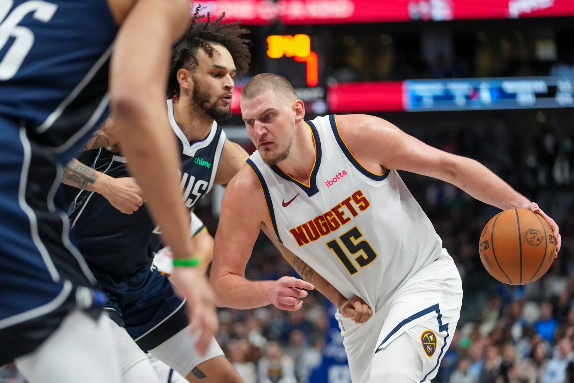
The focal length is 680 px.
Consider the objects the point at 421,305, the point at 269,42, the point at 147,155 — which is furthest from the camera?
the point at 269,42

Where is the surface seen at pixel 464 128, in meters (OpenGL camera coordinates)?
(4.96, 1.76, -19.08)

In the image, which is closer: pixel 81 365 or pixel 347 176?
pixel 81 365

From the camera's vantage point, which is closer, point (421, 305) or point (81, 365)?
point (81, 365)

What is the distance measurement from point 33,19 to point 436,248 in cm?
300

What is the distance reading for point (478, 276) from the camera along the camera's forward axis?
1557 centimetres

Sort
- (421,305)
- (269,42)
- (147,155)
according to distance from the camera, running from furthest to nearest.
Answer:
(269,42), (421,305), (147,155)

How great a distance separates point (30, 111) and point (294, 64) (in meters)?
10.1

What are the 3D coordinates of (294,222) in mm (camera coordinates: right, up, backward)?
(46, -181, -3972)

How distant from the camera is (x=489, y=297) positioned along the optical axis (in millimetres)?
14666

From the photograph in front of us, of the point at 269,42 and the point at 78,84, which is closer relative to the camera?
the point at 78,84

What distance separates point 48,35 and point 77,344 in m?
0.76

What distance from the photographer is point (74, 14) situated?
5.62 ft

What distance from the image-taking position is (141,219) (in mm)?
4022

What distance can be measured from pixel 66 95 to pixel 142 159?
1.19 feet

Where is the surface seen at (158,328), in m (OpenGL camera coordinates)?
(-0.79, -0.84, -4.21)

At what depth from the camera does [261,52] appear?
38.3ft

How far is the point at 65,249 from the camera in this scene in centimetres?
174

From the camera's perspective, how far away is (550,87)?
12185 millimetres

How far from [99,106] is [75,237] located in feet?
7.71

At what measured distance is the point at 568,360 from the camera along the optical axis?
10306 millimetres

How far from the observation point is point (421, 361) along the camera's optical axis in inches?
143

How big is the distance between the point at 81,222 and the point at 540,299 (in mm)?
11278
